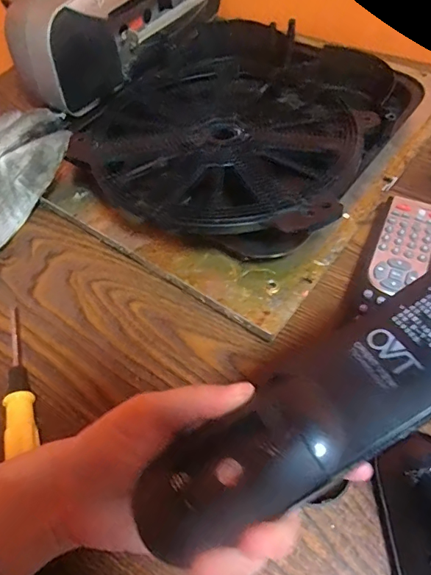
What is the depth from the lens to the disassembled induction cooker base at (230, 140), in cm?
42.7
